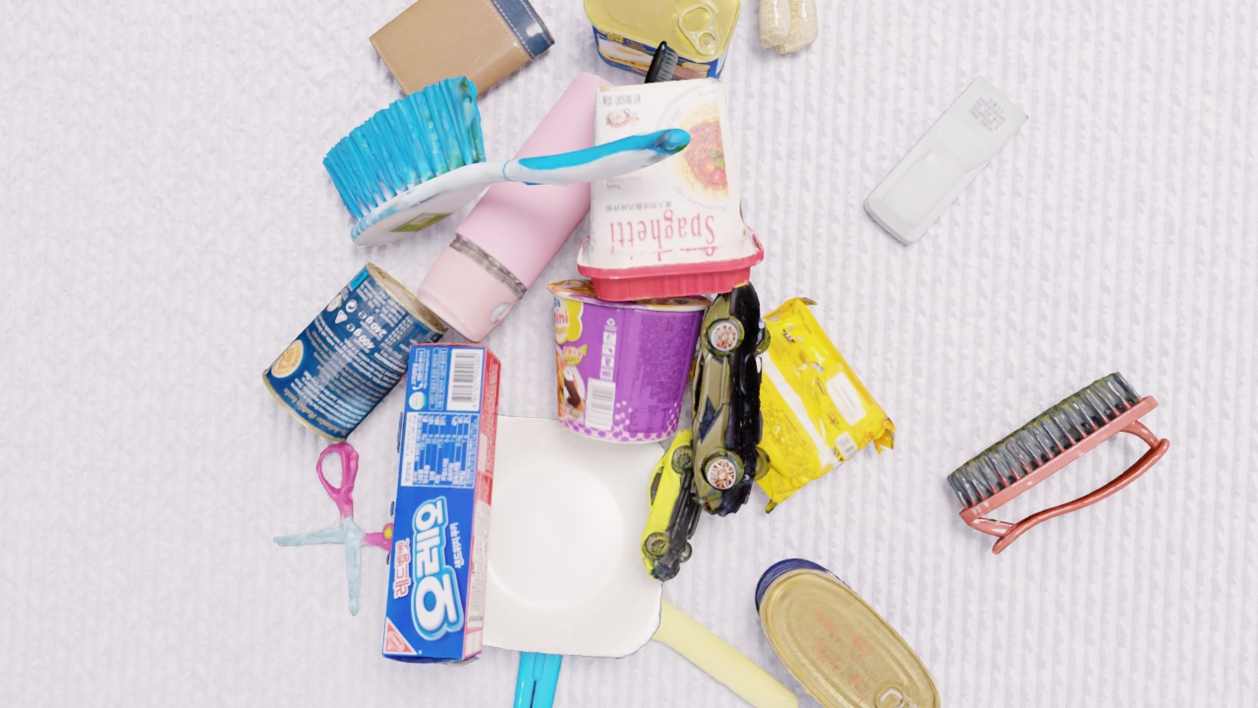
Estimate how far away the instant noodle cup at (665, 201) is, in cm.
57.2
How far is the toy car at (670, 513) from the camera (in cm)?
61.7
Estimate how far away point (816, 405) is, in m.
0.63
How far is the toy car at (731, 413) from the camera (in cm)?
59.8
